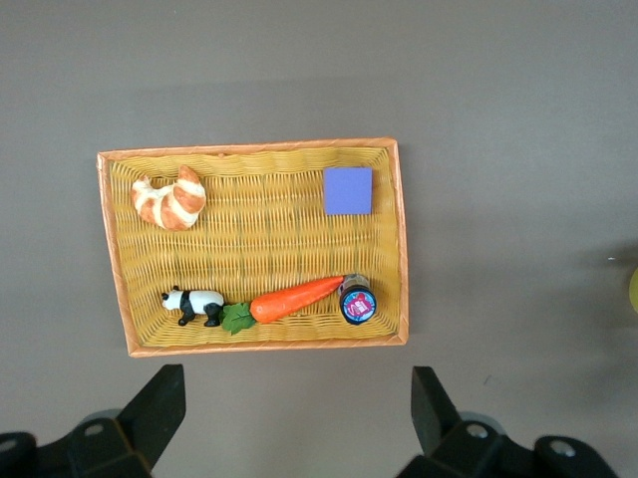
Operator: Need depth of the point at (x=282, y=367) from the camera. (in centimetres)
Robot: Roughly 61 centimetres from the viewpoint.
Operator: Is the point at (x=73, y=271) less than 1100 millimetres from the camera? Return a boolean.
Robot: True
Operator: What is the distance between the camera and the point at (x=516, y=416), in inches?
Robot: Somewhere near 25 inches.
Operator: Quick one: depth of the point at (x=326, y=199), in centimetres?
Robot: Maybe 51 centimetres.
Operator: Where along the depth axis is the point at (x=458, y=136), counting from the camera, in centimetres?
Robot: Its depth is about 56 centimetres.
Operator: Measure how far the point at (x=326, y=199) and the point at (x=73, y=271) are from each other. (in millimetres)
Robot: 405 millimetres or so.
